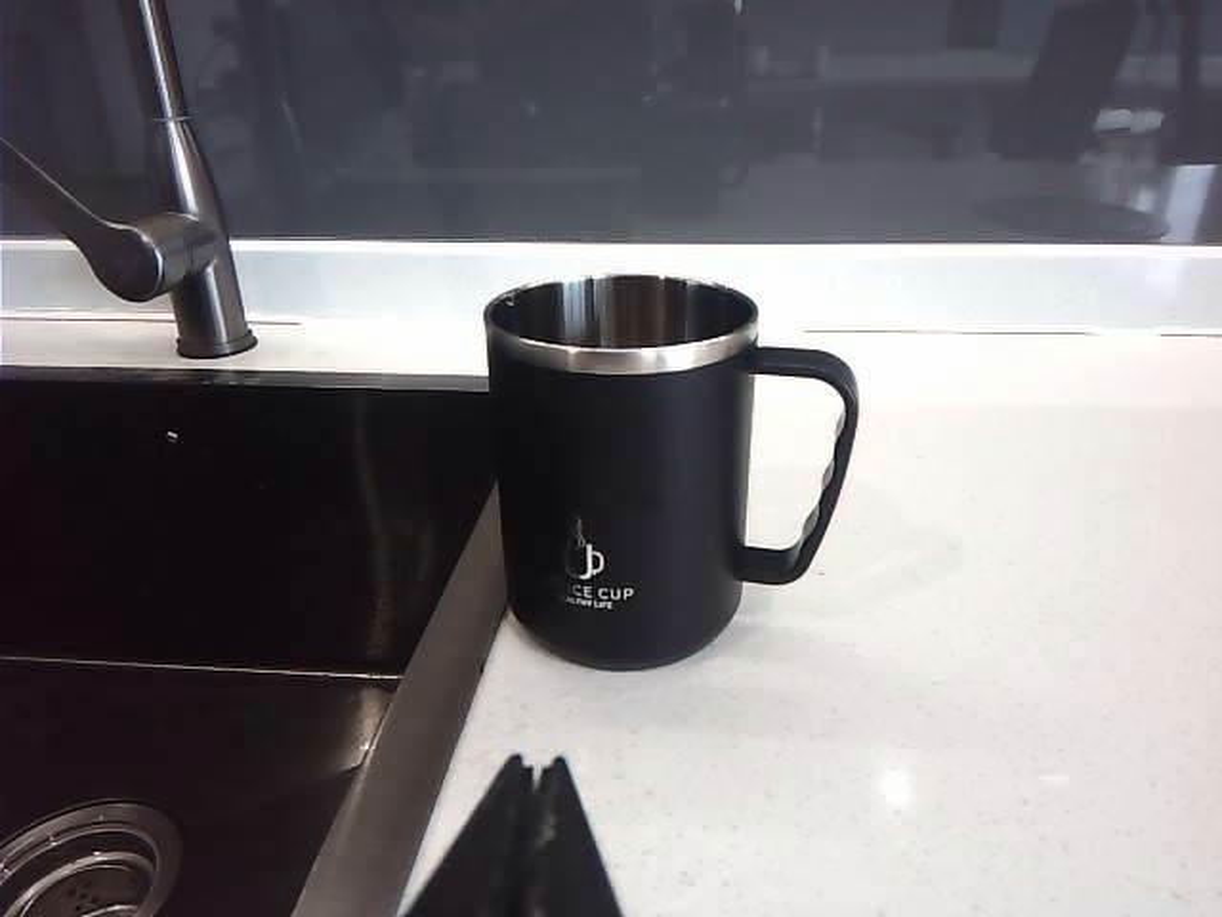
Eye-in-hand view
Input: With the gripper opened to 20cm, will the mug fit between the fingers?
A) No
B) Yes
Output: B
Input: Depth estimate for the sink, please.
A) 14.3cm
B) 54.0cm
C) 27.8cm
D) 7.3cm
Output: B
